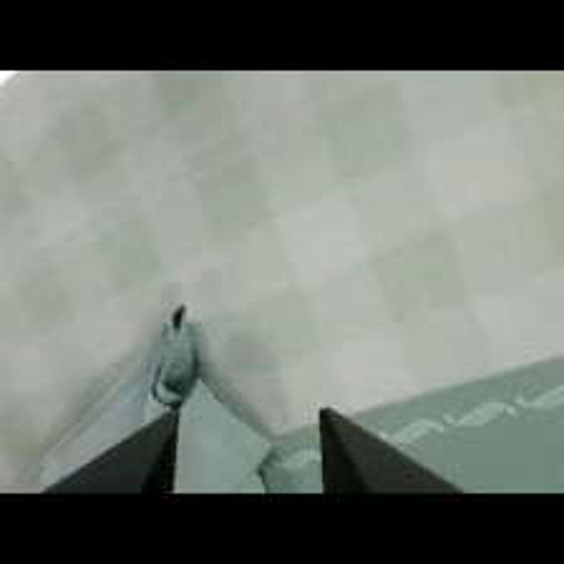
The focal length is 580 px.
Prompt: Camera-wise, pixel column 346, row 366 or pixel column 51, row 127, which is closer?
1. pixel column 51, row 127
2. pixel column 346, row 366
Response: 2

Prompt: I'm checking: pixel column 180, row 144 further than 230 millimetres from the camera?
1. Yes
2. No
Response: 1

Prompt: depth of pixel column 91, row 210
1. 173 millimetres
2. 257 millimetres
3. 381 millimetres
4. 564 millimetres
Response: 3

Prompt: Depth of pixel column 33, row 376 from the viewer?
1. 431 millimetres
2. 652 millimetres
Response: 1

Prompt: Depth estimate for pixel column 497, row 315, please.
1. 282 millimetres
2. 618 millimetres
Response: 1

